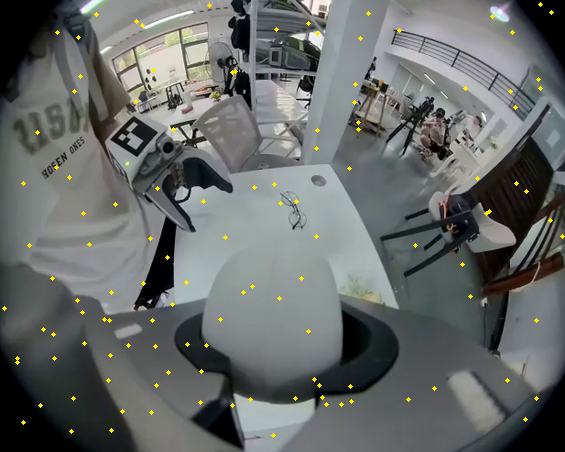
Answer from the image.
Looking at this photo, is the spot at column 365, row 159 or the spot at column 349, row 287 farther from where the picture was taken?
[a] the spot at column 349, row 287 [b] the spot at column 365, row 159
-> [b]
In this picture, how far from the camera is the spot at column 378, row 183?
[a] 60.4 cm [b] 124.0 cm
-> [b]
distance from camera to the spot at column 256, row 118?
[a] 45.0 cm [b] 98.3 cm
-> [b]
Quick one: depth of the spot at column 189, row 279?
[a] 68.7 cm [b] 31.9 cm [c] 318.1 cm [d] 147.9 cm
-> [b]
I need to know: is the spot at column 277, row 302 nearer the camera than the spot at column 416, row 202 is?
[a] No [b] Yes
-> [b]
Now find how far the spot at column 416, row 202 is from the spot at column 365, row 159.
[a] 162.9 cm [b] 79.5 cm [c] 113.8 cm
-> [b]
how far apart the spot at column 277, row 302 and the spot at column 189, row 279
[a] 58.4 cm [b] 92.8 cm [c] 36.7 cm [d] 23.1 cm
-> [c]
